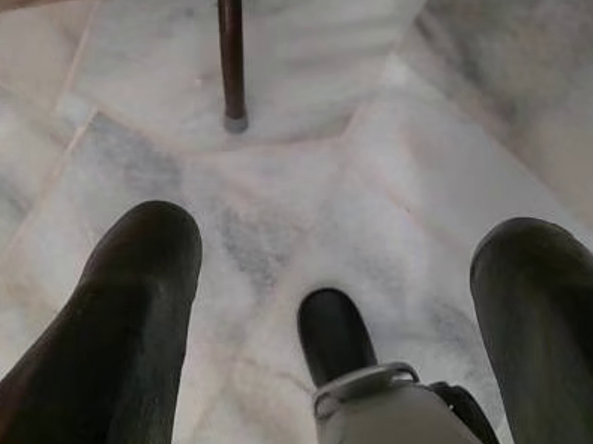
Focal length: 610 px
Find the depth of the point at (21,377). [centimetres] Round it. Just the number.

6

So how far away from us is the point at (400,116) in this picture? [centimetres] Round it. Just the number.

68

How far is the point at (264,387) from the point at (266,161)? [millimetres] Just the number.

245

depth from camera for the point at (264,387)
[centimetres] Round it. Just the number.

65

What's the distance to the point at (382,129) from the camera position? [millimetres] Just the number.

675

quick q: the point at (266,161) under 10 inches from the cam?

nope

